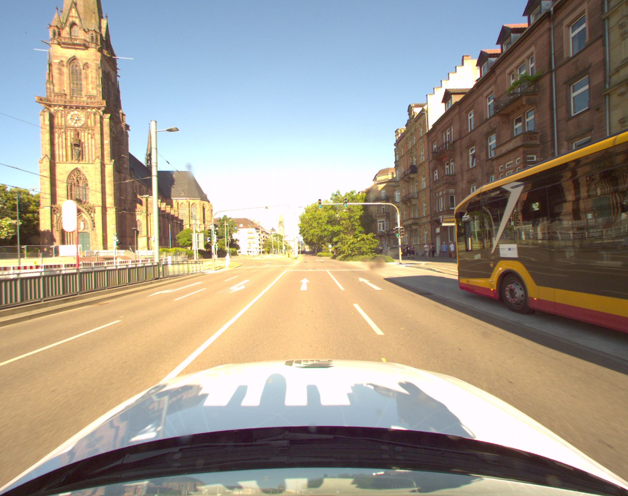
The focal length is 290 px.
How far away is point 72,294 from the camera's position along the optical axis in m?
10.2

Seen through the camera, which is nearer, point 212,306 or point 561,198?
point 561,198

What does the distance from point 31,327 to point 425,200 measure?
4044 centimetres

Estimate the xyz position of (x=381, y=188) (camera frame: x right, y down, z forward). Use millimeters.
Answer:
(14802, -13047, 64978)

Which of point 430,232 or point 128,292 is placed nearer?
point 128,292

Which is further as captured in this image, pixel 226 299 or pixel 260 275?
pixel 260 275

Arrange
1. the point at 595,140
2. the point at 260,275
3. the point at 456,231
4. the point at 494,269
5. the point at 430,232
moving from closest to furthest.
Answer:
1. the point at 595,140
2. the point at 494,269
3. the point at 456,231
4. the point at 260,275
5. the point at 430,232

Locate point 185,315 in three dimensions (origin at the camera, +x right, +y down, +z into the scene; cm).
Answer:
(-328, 168, 728)

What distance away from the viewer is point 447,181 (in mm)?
30807

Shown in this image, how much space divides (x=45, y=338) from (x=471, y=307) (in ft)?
31.7

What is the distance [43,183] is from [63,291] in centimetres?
6478

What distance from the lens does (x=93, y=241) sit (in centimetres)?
5712

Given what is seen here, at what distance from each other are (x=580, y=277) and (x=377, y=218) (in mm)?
60305

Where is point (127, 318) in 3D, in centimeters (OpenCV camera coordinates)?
(-472, 176, 721)

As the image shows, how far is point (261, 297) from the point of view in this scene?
31.0 feet

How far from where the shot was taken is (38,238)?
2684 inches

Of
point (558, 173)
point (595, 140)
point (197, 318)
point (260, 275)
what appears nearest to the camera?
point (595, 140)

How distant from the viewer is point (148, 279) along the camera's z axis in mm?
14691

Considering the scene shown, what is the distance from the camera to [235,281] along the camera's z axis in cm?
1509

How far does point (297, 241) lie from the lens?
57.4 m

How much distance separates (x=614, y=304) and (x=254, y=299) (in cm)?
799

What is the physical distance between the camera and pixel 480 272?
26.8 feet

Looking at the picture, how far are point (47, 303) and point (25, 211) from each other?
84.9 meters
